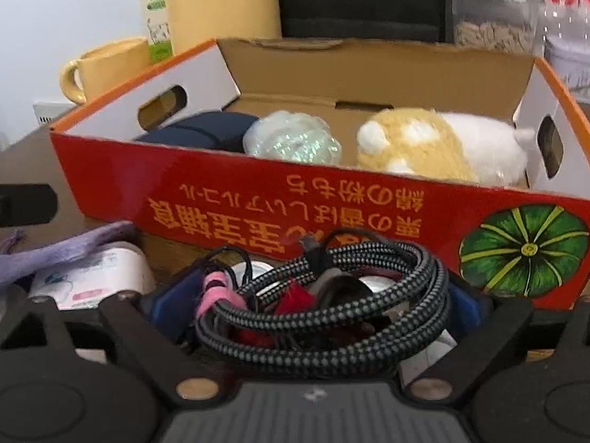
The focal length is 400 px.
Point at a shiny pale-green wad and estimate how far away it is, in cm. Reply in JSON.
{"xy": [295, 137], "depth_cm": 23.4}
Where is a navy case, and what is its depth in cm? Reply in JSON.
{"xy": [198, 129], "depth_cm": 28.7}
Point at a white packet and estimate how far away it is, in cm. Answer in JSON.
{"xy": [97, 274], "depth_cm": 15.1}
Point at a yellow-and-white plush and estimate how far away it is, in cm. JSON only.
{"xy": [434, 140], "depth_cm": 20.9}
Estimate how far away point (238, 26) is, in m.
0.41
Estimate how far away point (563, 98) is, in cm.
22.5
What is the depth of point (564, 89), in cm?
22.9
